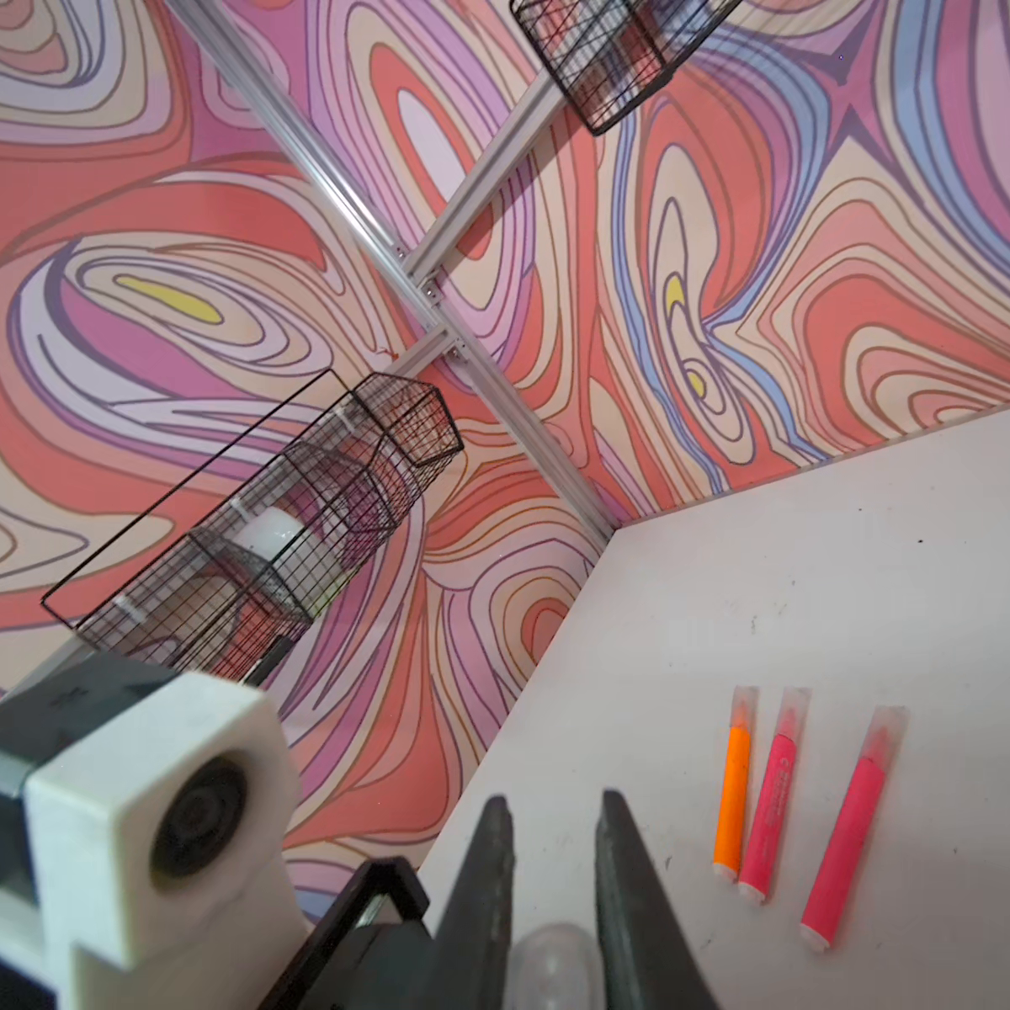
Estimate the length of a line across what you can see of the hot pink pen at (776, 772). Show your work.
Physical size ≈ 13.8 cm
Edge pixels: (751, 899), (794, 688)
Size in pixels = sqrt((794 - 751)^2 + (899 - 688)^2) = 215 px
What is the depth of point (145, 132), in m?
0.65
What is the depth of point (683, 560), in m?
0.68
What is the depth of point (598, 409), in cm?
78.8
